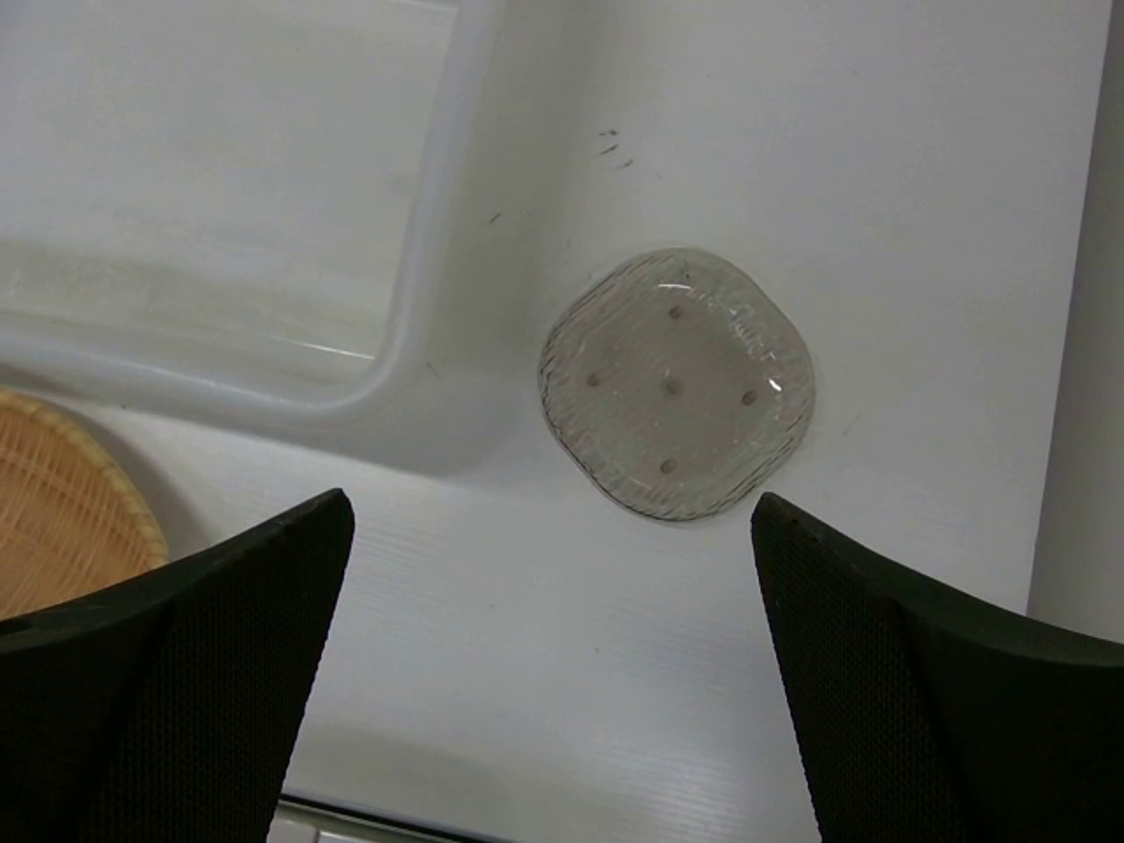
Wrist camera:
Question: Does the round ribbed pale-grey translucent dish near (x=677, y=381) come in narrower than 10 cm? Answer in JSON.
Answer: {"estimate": false}

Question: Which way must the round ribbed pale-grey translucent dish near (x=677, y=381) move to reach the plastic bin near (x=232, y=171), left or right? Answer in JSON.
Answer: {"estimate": "left"}

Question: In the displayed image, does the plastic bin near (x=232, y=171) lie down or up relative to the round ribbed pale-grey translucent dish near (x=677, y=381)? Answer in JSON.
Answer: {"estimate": "up"}

